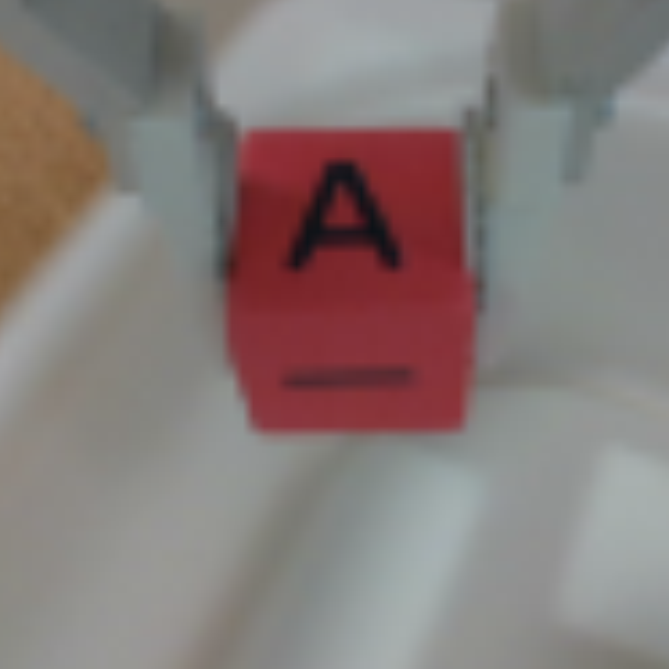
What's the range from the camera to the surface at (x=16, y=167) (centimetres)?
From the viewpoint of this photo, the surface at (x=16, y=167) is 38.8 cm away.
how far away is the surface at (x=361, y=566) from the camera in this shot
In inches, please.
Along the camera's viewing axis, the surface at (x=361, y=566) is 11.4 in out.
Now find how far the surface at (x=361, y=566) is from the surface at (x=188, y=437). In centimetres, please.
The vector from the surface at (x=188, y=437) to the surface at (x=361, y=566) has a length of 6.0 cm.
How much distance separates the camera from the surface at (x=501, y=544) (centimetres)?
The camera sees the surface at (x=501, y=544) at a depth of 28.8 cm.
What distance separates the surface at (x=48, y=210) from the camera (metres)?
From where the picture was taken, the surface at (x=48, y=210) is about 0.373 m away.
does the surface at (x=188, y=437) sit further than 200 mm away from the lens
Yep
